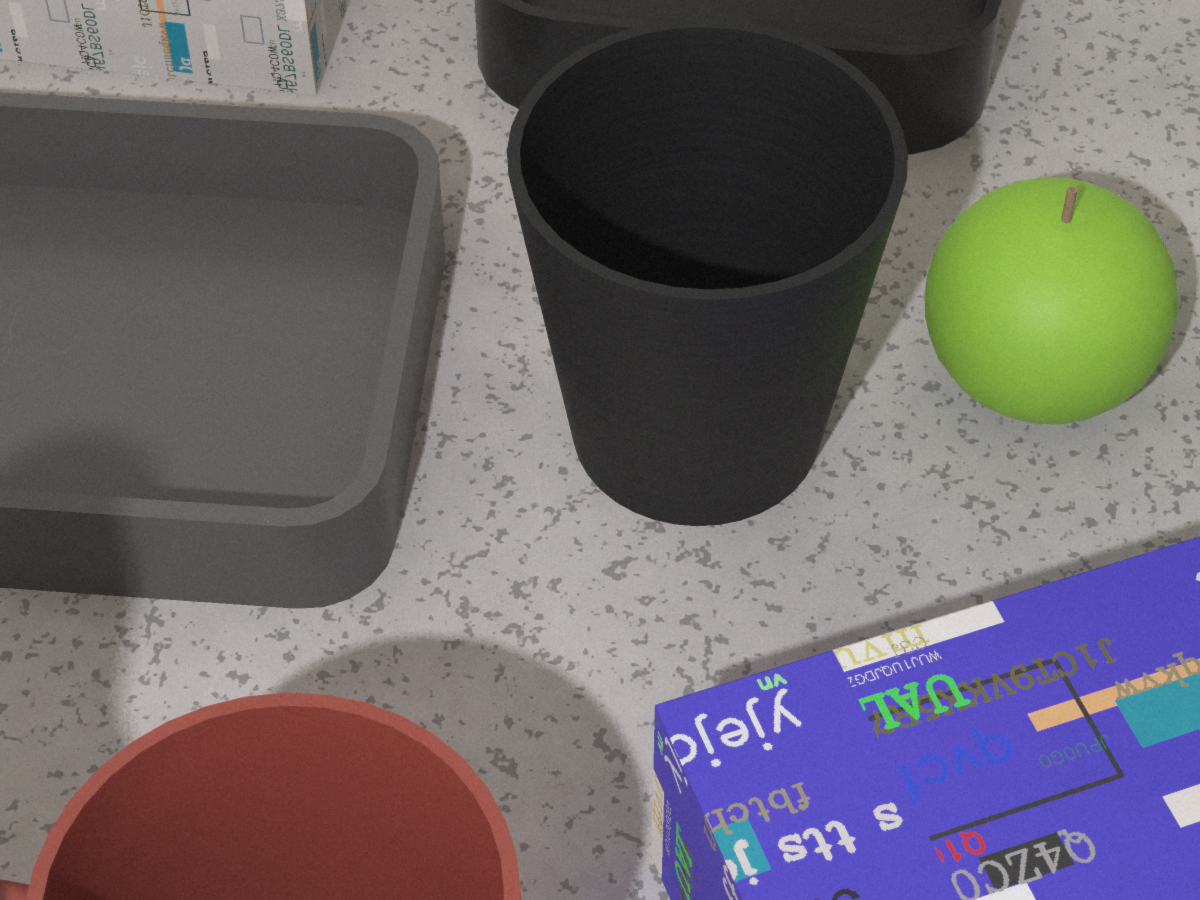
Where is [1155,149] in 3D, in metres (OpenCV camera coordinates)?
(0.158, -0.085, 0.710)

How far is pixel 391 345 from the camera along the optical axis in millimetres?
620

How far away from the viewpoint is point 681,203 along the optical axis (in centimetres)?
63.1

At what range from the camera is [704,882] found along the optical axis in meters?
0.518

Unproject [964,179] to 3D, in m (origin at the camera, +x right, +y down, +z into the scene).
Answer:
(0.102, -0.076, 0.703)

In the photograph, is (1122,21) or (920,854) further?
(1122,21)

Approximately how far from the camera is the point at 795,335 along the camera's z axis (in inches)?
22.08

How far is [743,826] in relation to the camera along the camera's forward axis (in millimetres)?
498

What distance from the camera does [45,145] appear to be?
68.6cm

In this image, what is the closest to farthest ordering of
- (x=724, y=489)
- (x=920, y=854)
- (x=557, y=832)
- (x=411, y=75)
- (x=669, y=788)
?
(x=920, y=854) < (x=669, y=788) < (x=557, y=832) < (x=724, y=489) < (x=411, y=75)

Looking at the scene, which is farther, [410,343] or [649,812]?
[410,343]

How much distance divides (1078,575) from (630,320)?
11.2cm

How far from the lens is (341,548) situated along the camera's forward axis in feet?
1.954

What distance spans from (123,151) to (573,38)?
12.8 centimetres

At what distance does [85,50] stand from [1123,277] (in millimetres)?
310

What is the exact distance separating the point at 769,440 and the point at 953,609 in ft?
0.205

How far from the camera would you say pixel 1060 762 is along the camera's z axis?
19.96 inches
